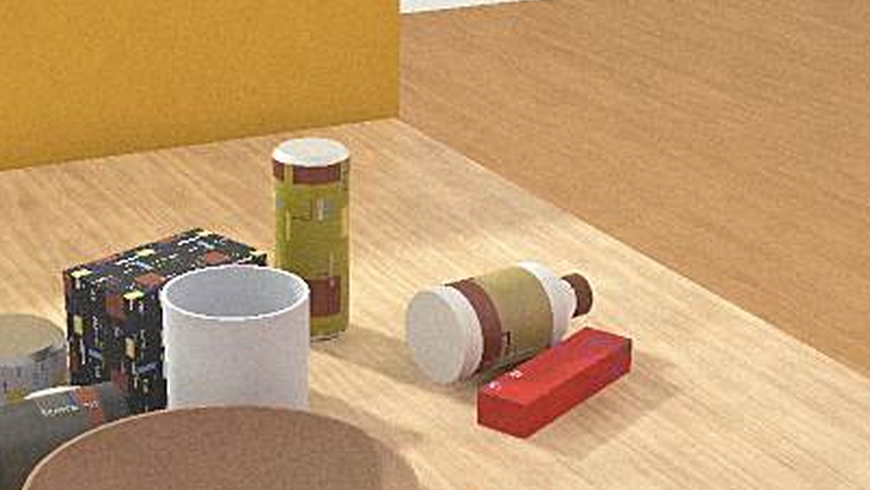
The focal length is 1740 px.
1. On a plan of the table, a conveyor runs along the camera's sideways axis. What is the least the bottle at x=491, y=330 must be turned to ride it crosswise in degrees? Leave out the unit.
51
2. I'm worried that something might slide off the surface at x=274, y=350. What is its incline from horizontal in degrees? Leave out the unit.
89
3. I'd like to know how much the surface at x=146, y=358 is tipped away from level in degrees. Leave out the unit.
90
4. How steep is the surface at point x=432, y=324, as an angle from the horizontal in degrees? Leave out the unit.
90
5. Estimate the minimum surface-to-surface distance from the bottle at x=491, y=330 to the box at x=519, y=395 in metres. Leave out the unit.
0.006
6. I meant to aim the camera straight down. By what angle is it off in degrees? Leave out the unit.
70
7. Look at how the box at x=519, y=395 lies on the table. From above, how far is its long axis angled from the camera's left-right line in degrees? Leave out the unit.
55
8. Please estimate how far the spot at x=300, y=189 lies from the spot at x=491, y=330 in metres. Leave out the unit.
0.161
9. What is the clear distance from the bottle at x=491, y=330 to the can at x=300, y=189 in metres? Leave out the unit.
0.062
